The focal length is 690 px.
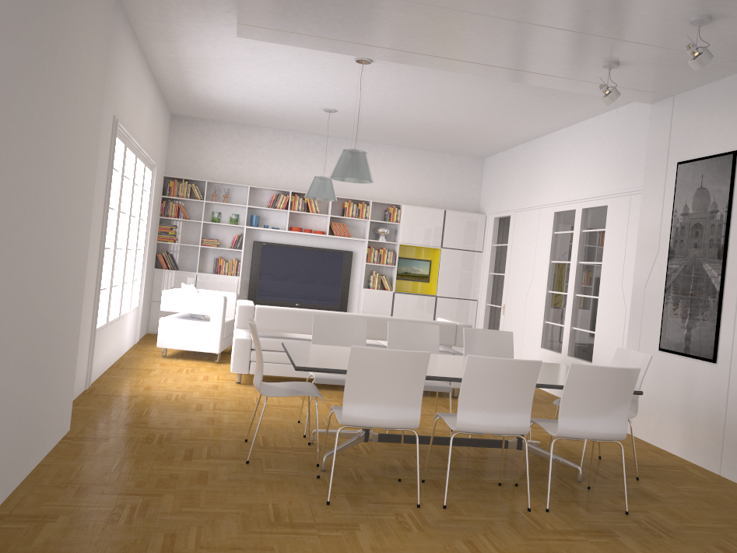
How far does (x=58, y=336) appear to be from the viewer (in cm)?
435

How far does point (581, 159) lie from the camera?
28.4 ft

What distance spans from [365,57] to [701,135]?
3.13m

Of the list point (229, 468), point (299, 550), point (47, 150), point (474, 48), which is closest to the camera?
point (299, 550)

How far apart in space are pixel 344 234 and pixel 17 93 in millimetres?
8378

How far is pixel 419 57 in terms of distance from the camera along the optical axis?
6.24 metres

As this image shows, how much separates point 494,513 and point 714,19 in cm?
363

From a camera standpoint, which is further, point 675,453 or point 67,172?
point 675,453

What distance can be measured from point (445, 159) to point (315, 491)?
8.68 metres

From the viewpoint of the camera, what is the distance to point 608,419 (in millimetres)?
4324

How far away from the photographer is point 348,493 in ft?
13.8

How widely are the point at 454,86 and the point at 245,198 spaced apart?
4.72 metres

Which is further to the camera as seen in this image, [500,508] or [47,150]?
[500,508]

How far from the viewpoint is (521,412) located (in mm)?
4222

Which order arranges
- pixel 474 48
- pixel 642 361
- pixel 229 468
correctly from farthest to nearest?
1. pixel 474 48
2. pixel 642 361
3. pixel 229 468

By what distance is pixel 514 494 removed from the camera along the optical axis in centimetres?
452

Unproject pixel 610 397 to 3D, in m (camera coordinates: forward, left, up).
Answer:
(4.30, -1.50, -0.75)

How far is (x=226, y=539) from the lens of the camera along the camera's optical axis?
11.1 ft

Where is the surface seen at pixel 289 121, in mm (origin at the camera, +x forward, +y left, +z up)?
(10696, 1223, 2404)

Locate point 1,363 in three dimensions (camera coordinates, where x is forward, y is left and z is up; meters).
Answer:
(3.28, 1.74, -0.41)

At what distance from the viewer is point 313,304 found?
11493mm

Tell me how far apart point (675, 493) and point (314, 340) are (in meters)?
2.99

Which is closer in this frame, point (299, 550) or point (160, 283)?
point (299, 550)
